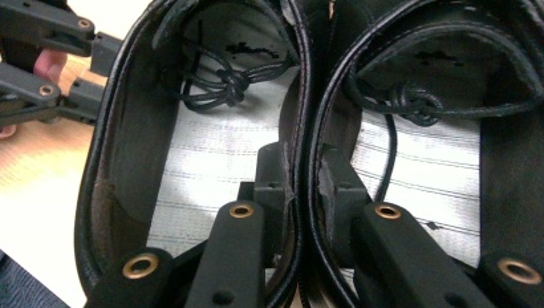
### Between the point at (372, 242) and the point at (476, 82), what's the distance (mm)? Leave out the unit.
163

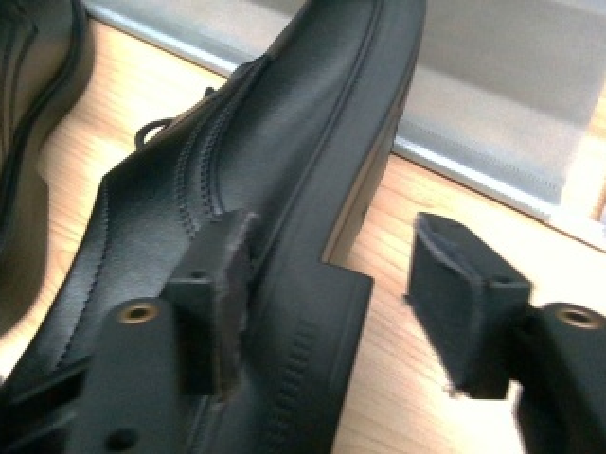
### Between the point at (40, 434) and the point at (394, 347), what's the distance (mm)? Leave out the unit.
150

